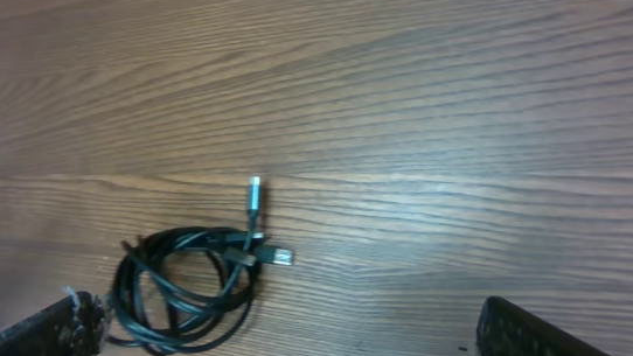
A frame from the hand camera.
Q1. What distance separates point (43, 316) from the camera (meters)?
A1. approximately 0.073 meters

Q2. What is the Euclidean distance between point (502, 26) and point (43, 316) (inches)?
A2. approximately 13.0 inches

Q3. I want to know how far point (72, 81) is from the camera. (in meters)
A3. approximately 0.418 meters

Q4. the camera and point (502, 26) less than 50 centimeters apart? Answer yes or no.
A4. yes

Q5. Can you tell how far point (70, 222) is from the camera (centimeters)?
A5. approximately 38.9 centimeters

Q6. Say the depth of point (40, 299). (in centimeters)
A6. approximately 38.6 centimeters

